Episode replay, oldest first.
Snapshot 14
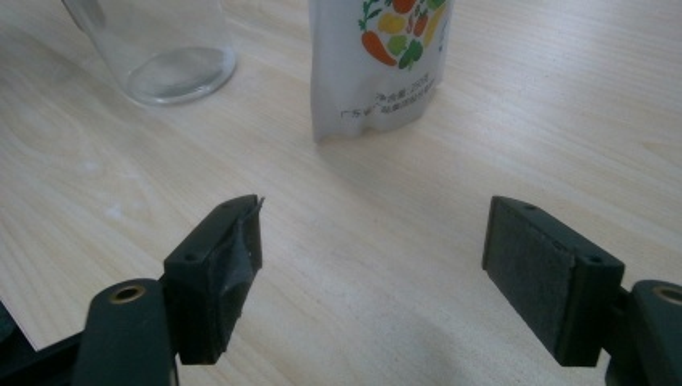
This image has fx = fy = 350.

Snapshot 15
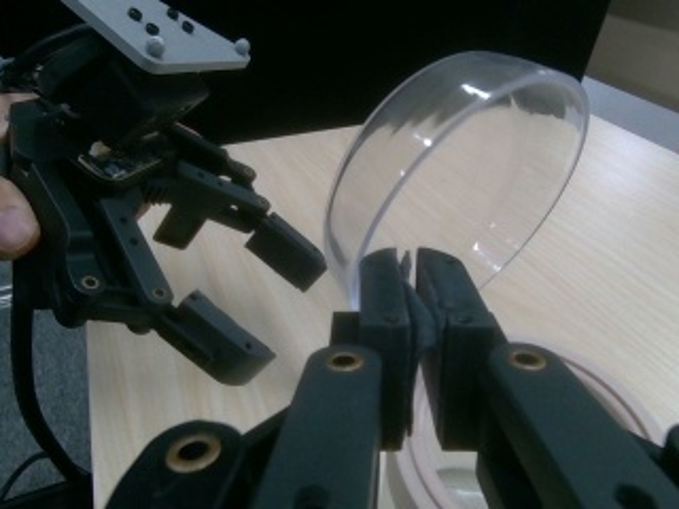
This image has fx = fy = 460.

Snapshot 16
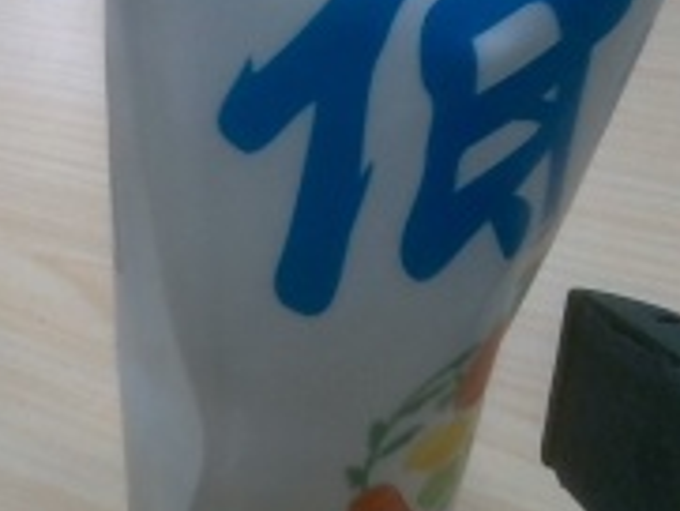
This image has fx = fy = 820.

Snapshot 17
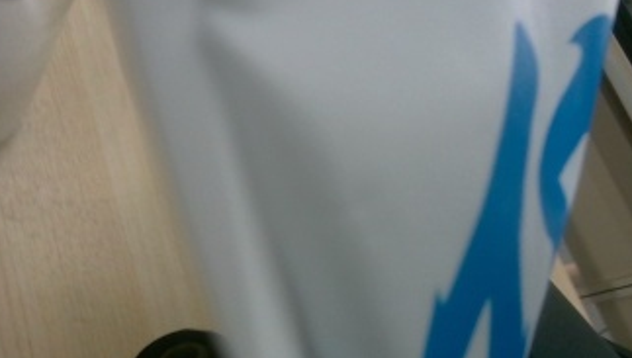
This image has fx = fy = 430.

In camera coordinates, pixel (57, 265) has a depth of 13.3 centimeters.
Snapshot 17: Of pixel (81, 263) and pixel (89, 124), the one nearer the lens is pixel (81, 263).
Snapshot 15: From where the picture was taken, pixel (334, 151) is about 47.0 centimeters away.
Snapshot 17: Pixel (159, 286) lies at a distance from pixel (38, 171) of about 5.2 centimeters.
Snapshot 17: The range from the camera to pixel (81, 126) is 15.5 centimeters.
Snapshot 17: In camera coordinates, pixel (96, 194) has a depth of 14.9 centimeters.
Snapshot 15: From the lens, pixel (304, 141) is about 48.8 centimeters away.
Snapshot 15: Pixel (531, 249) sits 35.4 centimeters from the camera.
